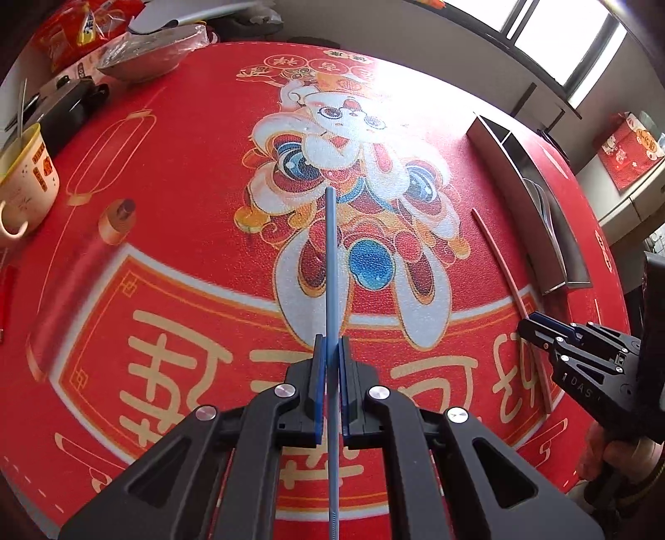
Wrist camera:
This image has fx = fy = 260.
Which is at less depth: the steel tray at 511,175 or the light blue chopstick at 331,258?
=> light blue chopstick
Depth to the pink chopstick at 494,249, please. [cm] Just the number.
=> 21.3
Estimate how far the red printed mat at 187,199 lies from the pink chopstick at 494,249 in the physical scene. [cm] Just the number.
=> 27.6
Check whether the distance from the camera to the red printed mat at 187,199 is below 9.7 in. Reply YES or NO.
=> YES
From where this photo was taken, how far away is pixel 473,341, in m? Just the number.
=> 0.169
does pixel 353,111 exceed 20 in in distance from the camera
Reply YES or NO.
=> NO
